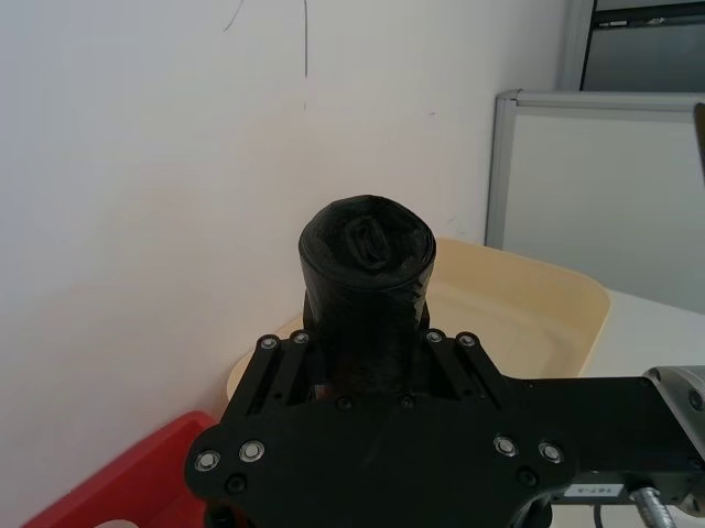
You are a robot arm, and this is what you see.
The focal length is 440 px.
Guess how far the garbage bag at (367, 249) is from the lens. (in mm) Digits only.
144
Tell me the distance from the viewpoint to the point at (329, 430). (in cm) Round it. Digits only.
13
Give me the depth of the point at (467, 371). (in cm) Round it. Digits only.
15
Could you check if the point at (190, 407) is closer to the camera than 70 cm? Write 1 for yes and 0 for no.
1
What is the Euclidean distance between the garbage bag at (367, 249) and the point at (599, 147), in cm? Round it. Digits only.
63
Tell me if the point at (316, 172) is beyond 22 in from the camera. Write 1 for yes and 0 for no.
0
